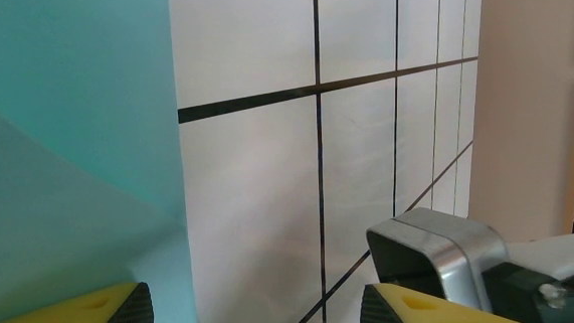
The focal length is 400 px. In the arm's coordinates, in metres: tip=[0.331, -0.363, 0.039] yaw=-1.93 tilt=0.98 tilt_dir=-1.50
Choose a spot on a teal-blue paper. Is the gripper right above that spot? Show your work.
Teal-blue paper: at (56, 173)
Where the gripper would land: (173, 272)
Error right in the picture ≈ -0.032 m
Error up in the picture ≈ 0.032 m
Picture right, in the arm's axes = (cos(yaw), sin(yaw)) = (cos(-1.93), sin(-1.93)) = (-0.352, -0.936)
Picture up, in the arm's axes = (-sin(yaw), cos(yaw)) = (0.936, -0.352)
Move = error right × picture right + error up × picture up = -0.032 × (-0.352, -0.936) + 0.032 × (0.936, -0.352) = (0.041, 0.019) m
Goal = tip + move = (0.331, -0.363) + (0.041, 0.019) = (0.372, -0.344) m
Distance to move = √(0.041² + 0.019²) = 0.045 m
Lined up (within 0.02 m)? 0.045 ≥ 0.02, so no
